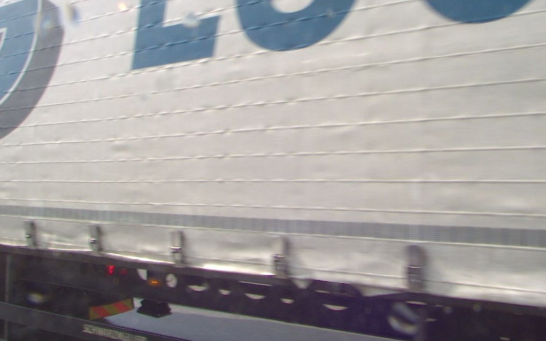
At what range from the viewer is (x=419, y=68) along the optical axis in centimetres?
181

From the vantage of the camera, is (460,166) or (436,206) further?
(436,206)

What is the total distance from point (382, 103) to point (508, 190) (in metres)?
0.54

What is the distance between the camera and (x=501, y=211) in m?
1.57

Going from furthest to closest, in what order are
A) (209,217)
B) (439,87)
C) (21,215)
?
1. (21,215)
2. (209,217)
3. (439,87)

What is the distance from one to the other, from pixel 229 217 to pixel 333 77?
2.20 ft

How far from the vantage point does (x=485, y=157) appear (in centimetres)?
156

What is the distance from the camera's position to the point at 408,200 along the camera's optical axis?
1.73 meters

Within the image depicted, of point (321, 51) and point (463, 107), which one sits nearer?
point (463, 107)

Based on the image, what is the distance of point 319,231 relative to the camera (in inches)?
75.2

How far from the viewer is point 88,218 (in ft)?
8.52

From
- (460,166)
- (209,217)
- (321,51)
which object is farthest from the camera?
(209,217)

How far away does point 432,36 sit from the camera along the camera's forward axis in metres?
1.78

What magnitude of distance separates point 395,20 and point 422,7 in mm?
99

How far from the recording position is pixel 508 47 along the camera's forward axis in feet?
5.21

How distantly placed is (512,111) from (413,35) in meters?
0.46

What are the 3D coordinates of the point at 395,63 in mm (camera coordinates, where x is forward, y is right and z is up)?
(1871, 441, 365)

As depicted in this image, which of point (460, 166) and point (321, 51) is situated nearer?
point (460, 166)

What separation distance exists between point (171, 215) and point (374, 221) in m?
0.99

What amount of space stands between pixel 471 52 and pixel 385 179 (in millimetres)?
479

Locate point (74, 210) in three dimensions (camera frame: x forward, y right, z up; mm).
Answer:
(2731, -1017, -197)

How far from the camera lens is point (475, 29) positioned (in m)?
1.66

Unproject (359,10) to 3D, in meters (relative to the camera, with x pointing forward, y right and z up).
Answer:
(1.89, 0.31, 0.55)
